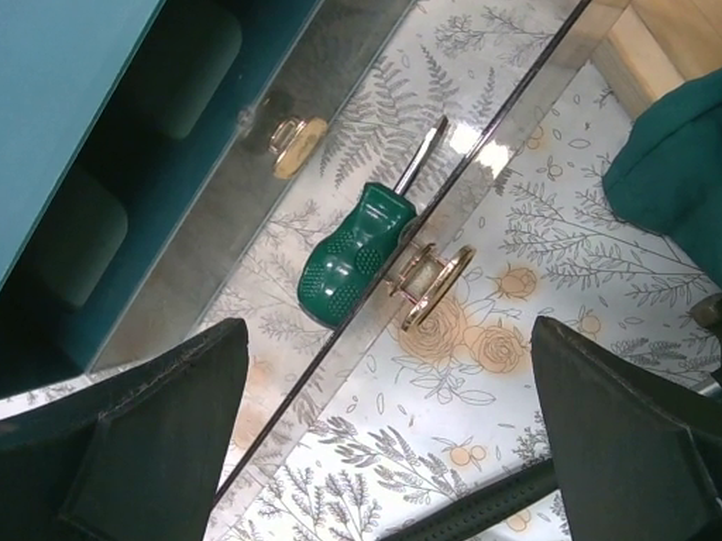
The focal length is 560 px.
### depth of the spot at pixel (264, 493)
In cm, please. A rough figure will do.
roughly 37 centimeters

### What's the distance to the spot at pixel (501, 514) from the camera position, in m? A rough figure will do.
roughly 0.30 meters

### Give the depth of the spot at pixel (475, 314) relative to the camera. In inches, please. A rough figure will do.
roughly 12 inches

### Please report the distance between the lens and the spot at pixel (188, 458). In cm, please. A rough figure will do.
roughly 11 centimeters

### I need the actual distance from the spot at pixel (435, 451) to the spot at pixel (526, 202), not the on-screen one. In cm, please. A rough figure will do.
roughly 15 centimeters

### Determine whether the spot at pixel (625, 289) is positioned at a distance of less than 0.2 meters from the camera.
nope

